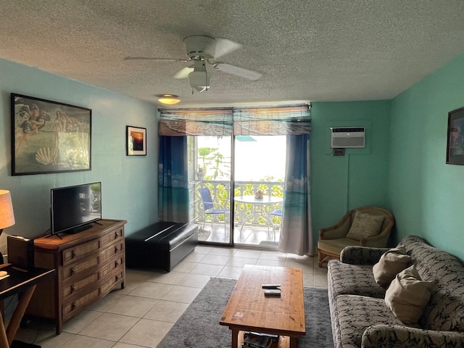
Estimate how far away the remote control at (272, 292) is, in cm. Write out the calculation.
Edges: (263, 292), (280, 292)
True size across the line of sight ~ 14.8 cm
Apparent size = 280 - 263 = 17 px
Focal length ~ 310 px
Depth = focal length * true size / apparent size = 310 * 14.8 / 17 = 269.9 cm
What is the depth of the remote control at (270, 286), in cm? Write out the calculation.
Edges: (261, 286), (280, 286)
True size across the line of sight ~ 17.3 cm
Apparent size = 280 - 261 = 19 px
Depth = focal length * true size / apparent size = 310 * 17.3 / 19 = 282.3 cm
